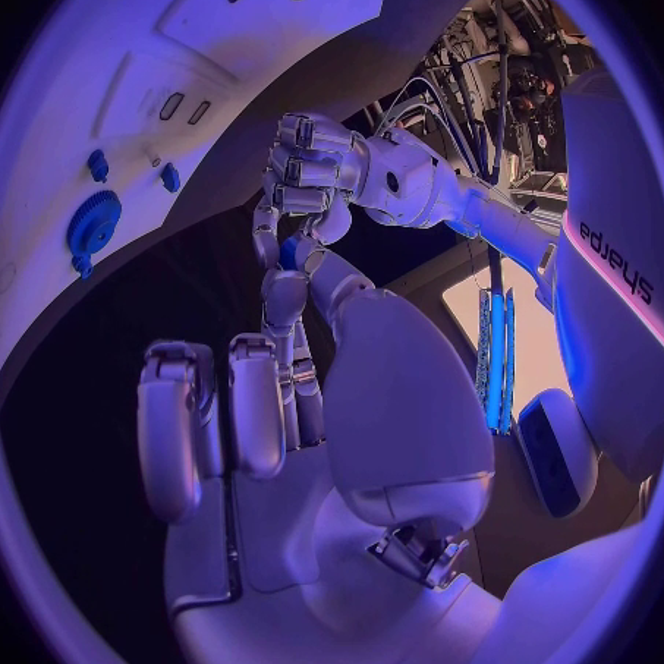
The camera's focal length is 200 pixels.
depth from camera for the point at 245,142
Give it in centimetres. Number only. 24.2
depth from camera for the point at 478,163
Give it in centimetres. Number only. 43.6
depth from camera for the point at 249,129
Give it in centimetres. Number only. 21.6
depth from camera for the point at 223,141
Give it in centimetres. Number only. 19.3
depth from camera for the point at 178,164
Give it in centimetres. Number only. 15.6
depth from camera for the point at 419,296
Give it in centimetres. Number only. 256.8
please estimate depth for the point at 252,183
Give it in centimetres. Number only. 47.3
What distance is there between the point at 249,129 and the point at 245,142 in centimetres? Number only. 3.2
